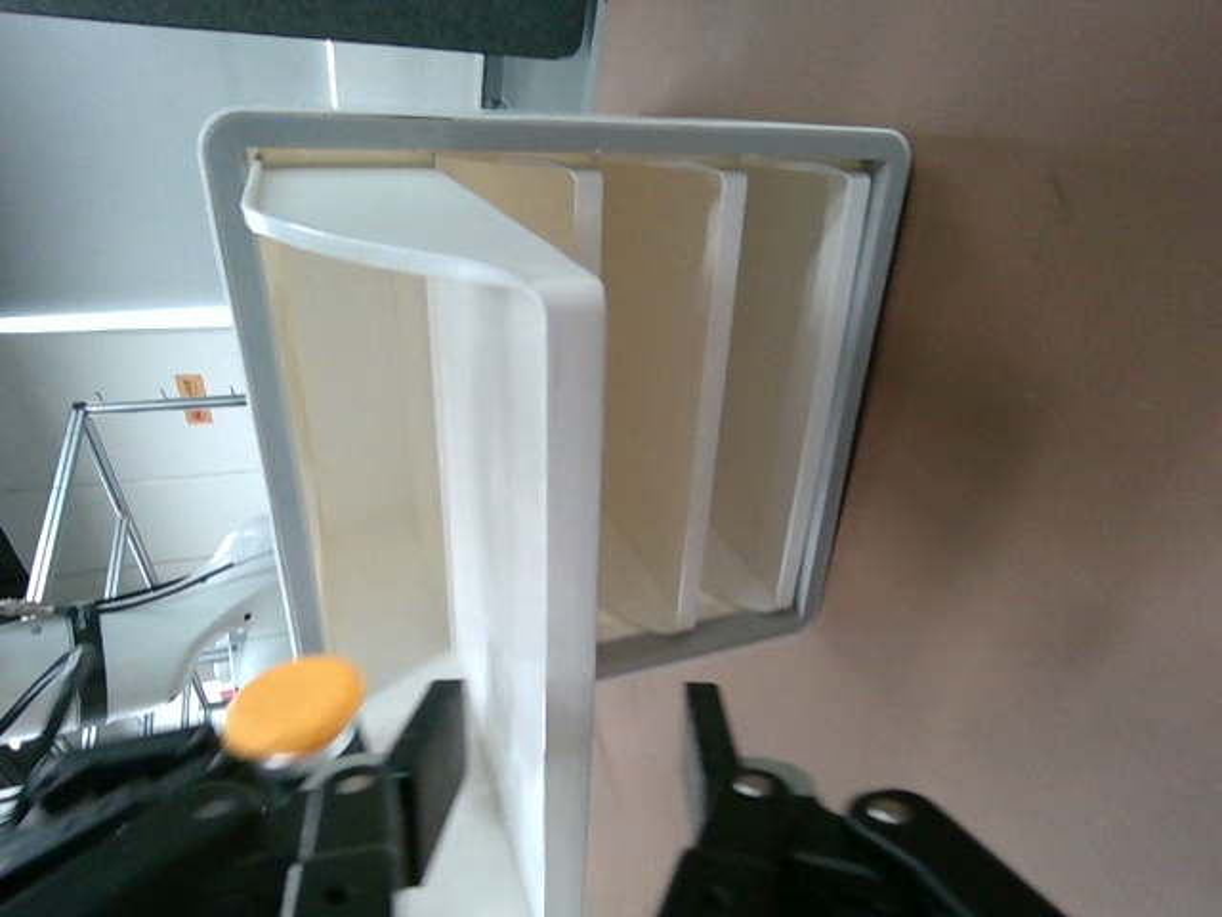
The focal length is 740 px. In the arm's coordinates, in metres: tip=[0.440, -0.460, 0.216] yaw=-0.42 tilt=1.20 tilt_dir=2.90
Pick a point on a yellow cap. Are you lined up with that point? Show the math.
Yellow cap: at (298, 702)
Going straight down, the gripper lands at: (1206, 582)
Offset right in the image ~ -0.068 m
Offset up in the image ~ -0.013 m
Image right, in the arm's axes = (cos(yaw), sin(yaw)) = (cos(-0.42), sin(-0.42)) = (0.913, -0.408)
Image up, in the arm's axes = (-sin(yaw), cos(yaw)) = (0.408, 0.913)
Move = offset right * image right + offset up * image up = -0.068 * (0.913, -0.408) + (-0.013) * (0.408, 0.913) = (-0.067, 0.016) m
Goal = tip + move = (0.440, -0.460) + (-0.067, 0.016) = (0.373, -0.444) m
Length of the move = sqrt((-0.067)**2 + 0.016**2) = 0.069 m
Lined up (within 0.02 m)? 0.069 >= 0.02, so no
